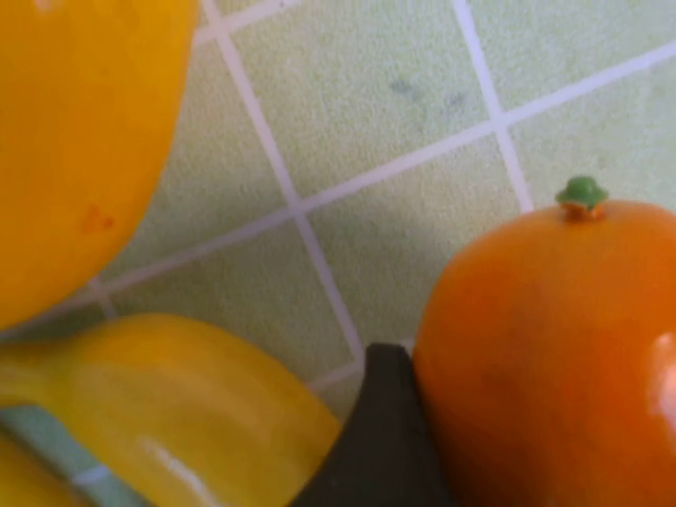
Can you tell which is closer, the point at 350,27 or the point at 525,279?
the point at 525,279

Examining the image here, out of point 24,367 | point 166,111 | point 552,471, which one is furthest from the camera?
point 24,367

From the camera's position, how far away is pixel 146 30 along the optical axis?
0.097 m

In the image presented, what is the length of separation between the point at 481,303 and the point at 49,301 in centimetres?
7.6

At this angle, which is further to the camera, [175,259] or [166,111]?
[175,259]

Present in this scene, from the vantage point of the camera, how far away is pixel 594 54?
14.3 cm

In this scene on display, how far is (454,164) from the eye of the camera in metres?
0.147

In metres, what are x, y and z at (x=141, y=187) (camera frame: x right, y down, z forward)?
(-0.033, -0.013, 0.110)

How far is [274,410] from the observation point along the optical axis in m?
0.122

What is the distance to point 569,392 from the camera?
7.8 centimetres

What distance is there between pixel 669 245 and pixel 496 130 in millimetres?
68

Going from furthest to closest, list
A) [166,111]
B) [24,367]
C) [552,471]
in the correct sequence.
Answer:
1. [24,367]
2. [166,111]
3. [552,471]

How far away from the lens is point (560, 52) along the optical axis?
14.2cm

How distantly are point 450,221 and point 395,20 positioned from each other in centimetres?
4.6

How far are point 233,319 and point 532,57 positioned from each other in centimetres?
9.1

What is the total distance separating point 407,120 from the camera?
0.144 metres

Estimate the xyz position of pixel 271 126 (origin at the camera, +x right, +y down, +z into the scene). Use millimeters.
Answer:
(-14, -31, 144)

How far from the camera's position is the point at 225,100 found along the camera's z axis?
142 millimetres

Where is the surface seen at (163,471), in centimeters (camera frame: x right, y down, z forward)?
(-3.2, 3.9, 11.9)

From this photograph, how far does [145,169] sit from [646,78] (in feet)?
0.365

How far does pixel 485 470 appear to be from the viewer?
8.5cm

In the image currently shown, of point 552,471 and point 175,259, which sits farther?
point 175,259

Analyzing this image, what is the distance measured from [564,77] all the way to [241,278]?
0.283 ft
